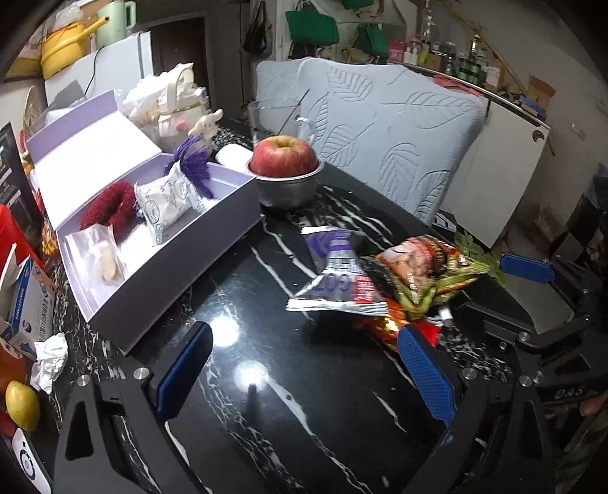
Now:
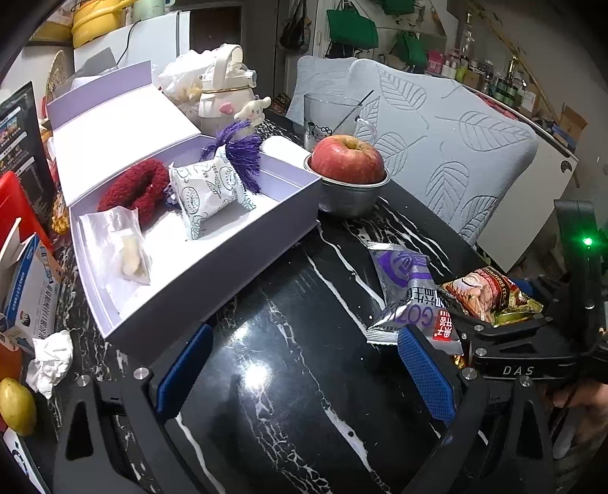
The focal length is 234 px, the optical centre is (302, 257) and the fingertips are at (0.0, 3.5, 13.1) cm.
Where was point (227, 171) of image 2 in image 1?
[180, 183]
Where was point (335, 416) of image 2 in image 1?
[274, 381]
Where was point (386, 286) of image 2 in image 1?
[318, 264]
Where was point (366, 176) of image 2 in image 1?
[296, 169]
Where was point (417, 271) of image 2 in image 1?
[335, 244]
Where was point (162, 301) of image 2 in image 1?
[129, 290]
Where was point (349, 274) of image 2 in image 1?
[287, 257]
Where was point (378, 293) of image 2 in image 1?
[314, 271]
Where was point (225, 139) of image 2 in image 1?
[181, 154]
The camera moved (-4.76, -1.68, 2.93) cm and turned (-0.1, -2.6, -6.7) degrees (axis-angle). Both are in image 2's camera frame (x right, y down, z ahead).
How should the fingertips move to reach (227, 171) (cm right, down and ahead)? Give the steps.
Match in image 1: (180, 183)
Lens distortion: too large to triangulate
Depth by eye ≈ 22.5 cm
Right of the camera ≈ -7.9 cm
Down from the camera ≈ -9.0 cm
Offset = (right, down, depth) − fingertips = (-7.9, -9.0, 22.5) − (0.0, 3.5, 13.1) = (-7.9, -12.5, 9.4) cm
Would closing now pinch that exact spot? no
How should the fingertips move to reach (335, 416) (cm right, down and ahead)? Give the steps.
Match in image 1: (274, 381)
Lens distortion: too large to triangulate
Depth by eye ≈ 13.0 cm
Right of the camera ≈ 2.2 cm
Down from the camera ≈ 10.7 cm
Offset = (right, down, depth) − fingertips = (2.2, 10.7, 13.0) − (0.0, 3.5, 13.1) = (2.2, 7.2, -0.1) cm
Would closing now pinch that exact spot? no
